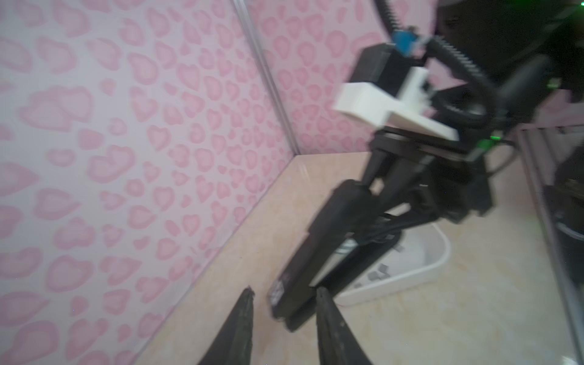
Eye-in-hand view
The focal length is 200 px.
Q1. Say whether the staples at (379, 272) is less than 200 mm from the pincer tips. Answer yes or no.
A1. no

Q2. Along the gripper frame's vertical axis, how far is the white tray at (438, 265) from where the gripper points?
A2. down by 182 mm

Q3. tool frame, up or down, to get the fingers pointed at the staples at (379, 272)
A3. down

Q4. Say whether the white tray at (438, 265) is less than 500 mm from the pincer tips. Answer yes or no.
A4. yes

